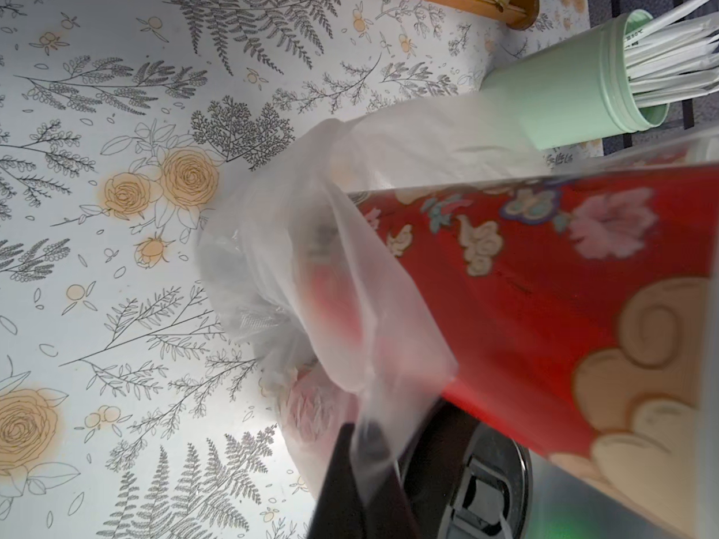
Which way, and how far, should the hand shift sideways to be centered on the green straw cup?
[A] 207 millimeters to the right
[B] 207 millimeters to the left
[A]

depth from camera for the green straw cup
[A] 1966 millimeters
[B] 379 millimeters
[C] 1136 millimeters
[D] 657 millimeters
[B]

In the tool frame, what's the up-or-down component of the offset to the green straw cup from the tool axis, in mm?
20 millimeters up

